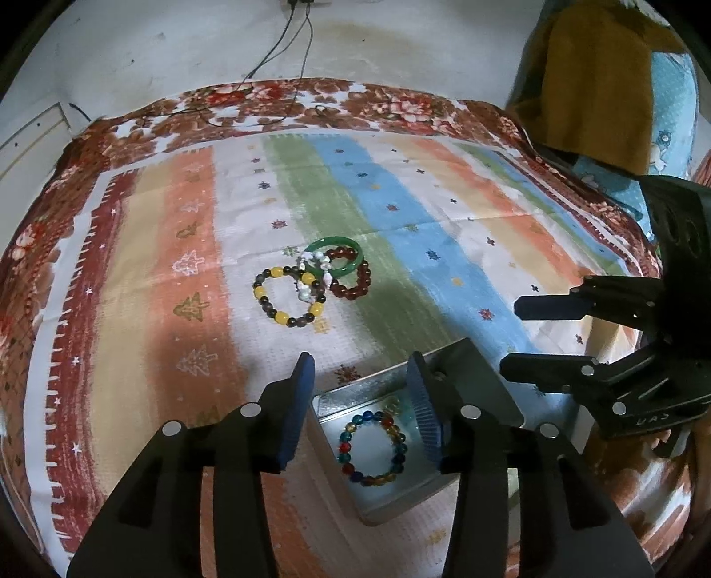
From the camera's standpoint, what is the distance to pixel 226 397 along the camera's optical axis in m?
0.20

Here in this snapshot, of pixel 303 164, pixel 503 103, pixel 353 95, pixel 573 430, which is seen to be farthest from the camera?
pixel 503 103

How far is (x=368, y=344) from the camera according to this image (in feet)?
0.90

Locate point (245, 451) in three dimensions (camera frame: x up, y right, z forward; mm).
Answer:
(-42, -30, 58)

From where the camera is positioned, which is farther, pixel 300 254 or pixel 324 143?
pixel 324 143

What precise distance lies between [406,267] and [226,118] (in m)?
0.69

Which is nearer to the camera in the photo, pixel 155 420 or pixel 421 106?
pixel 155 420

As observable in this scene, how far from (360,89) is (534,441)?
1.09 meters

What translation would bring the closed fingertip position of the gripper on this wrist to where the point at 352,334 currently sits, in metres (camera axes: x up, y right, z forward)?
(-0.007, -0.007, 0.147)

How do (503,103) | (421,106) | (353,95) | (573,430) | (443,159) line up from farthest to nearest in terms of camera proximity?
1. (503,103)
2. (421,106)
3. (353,95)
4. (443,159)
5. (573,430)

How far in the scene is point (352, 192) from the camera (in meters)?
0.45

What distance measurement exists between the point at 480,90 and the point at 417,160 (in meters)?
0.96

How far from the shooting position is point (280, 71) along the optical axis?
733mm

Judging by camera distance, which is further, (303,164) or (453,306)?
(303,164)

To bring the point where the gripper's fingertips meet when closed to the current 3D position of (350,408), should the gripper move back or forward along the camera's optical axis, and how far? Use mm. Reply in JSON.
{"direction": "forward", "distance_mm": 90}

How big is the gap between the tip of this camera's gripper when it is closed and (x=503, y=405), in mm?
138

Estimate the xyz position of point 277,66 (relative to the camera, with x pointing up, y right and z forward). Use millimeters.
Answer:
(836, -302, 714)

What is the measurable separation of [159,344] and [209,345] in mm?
59

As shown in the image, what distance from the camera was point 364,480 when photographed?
0.18 m

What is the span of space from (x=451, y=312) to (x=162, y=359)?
325 mm

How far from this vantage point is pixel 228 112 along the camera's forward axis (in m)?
0.62

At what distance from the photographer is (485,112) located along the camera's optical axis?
0.97m

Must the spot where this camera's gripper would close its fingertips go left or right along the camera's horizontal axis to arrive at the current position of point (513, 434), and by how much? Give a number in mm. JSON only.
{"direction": "right", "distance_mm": 47}

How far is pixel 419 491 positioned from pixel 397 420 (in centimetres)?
7.0

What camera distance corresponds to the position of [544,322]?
13.23 inches

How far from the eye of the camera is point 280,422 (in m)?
0.07

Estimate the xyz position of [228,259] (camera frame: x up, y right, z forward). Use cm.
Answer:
(4.2, -16.2, 30.8)
